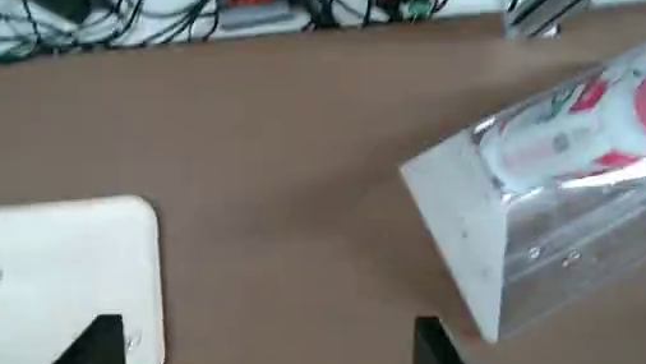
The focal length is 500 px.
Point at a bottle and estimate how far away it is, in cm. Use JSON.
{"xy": [600, 124], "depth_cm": 29.5}
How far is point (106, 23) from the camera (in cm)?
65.3
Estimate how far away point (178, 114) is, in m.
0.635
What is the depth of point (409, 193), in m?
0.633
